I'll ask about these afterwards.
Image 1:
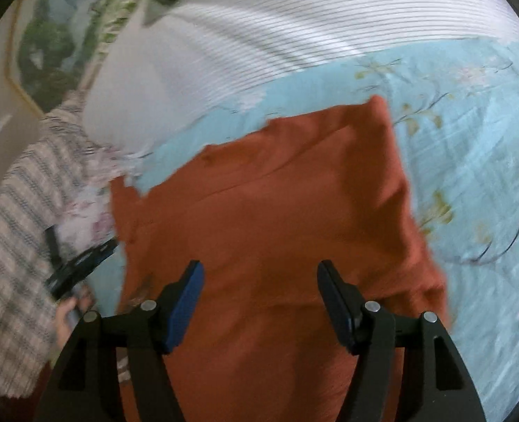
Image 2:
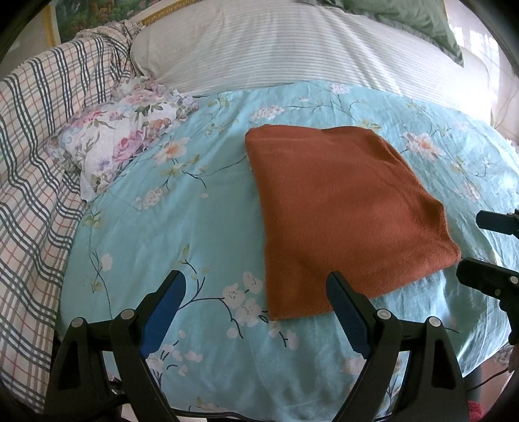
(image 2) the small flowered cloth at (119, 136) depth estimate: 39 cm
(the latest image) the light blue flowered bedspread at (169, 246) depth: 24 cm
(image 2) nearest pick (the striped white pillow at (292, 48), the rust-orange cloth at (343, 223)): the rust-orange cloth
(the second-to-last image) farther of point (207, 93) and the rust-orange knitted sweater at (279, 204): point (207, 93)
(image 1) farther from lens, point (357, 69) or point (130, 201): point (130, 201)
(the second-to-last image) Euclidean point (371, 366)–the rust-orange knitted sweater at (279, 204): 20 cm
